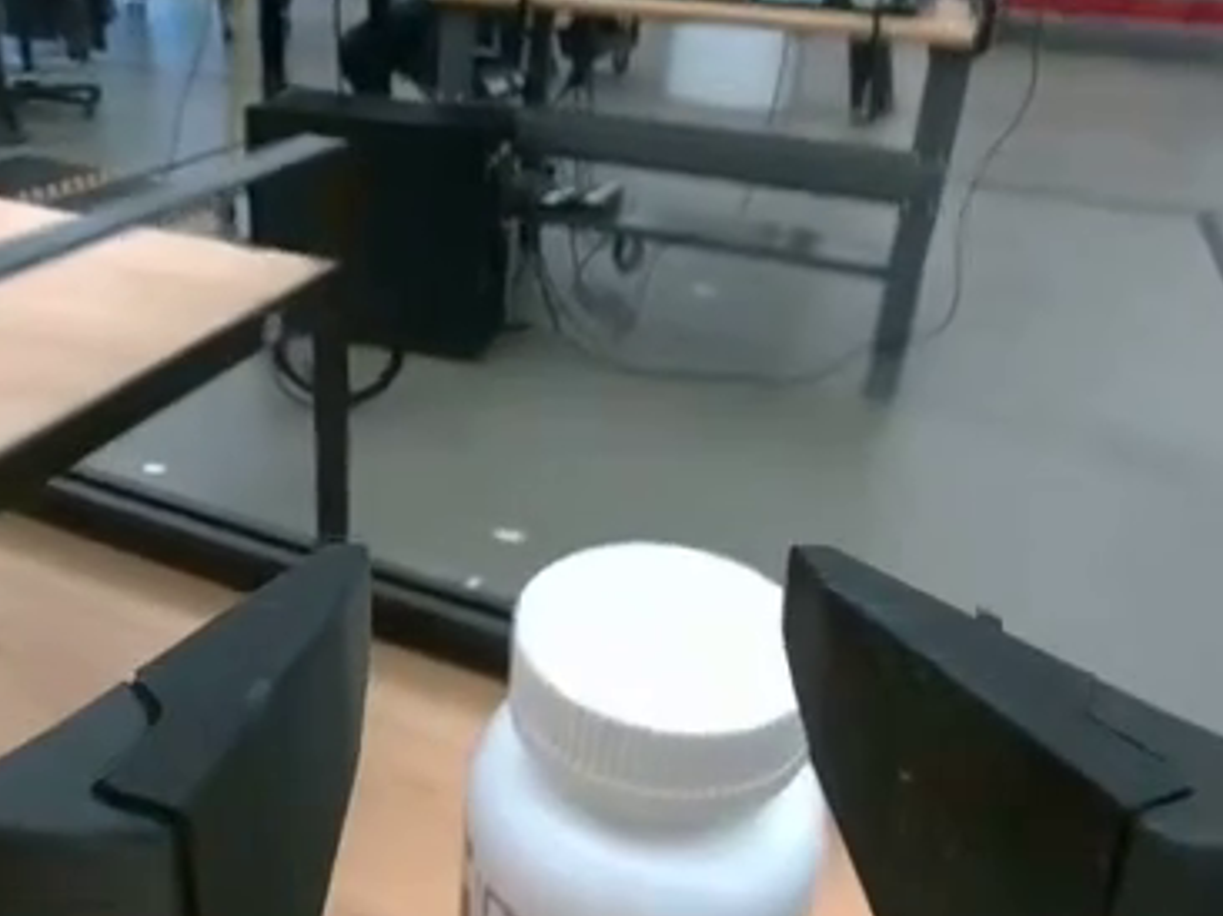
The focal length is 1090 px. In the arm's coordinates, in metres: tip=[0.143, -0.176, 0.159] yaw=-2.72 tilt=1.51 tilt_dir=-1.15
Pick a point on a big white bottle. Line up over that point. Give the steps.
Big white bottle: at (646, 760)
Where the gripper would land: (575, 828)
Offset right in the picture ≈ 0.014 m
Offset up in the picture ≈ 0.036 m
Picture right, in the arm's axes = (cos(yaw), sin(yaw)) = (cos(-2.72), sin(-2.72)) = (-0.912, -0.409)
Picture up, in the arm's axes = (-sin(yaw), cos(yaw)) = (0.409, -0.912)
Move = offset right × picture right + offset up × picture up = 0.014 × (-0.912, -0.409) + 0.036 × (0.409, -0.912) = (0.002, -0.039) m
Target = tip + move = (0.143, -0.176) + (0.002, -0.039) = (0.145, -0.215) m
Distance to move = √(0.002² + (-0.039)²) = 0.039 m
Lined up before the move (within 0.02 m)? 0.039 ≥ 0.02, so no
